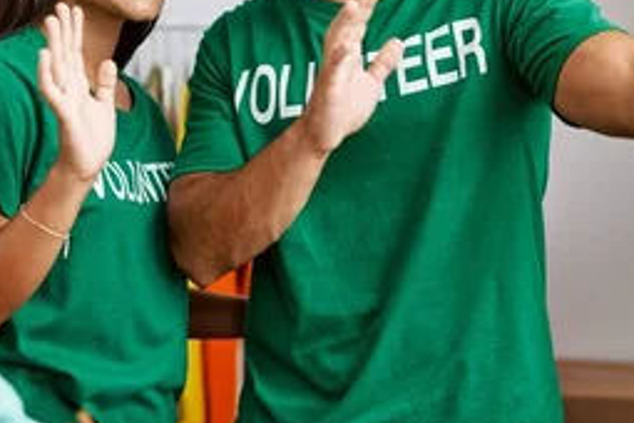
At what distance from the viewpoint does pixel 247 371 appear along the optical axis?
1572mm

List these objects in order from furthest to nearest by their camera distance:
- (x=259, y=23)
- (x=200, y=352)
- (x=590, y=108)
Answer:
(x=200, y=352)
(x=259, y=23)
(x=590, y=108)

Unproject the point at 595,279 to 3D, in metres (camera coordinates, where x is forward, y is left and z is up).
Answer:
(2.83, -0.60, -0.15)

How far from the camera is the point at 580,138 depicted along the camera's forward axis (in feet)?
9.19

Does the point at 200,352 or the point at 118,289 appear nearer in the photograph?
the point at 118,289

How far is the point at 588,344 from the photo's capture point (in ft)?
9.32

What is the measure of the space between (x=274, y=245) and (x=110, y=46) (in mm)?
317

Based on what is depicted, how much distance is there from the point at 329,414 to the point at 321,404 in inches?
0.8

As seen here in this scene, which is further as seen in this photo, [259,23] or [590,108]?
[259,23]

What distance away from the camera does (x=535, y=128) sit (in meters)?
1.48

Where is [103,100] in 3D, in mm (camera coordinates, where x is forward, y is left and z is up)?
(1225, 198, 103)

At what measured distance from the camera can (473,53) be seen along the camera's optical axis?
1443 millimetres

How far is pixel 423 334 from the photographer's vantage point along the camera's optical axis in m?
1.45

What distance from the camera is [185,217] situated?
1.41 m

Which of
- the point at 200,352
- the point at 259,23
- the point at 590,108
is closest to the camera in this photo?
the point at 590,108

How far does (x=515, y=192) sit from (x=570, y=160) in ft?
4.54

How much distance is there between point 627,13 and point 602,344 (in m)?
0.70

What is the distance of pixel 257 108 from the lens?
1516 mm

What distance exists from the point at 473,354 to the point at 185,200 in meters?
0.36

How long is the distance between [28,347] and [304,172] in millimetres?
330

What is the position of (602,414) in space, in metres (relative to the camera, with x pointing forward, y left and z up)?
(2.49, -0.54, -0.38)

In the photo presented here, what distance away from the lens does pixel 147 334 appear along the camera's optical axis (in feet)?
4.59
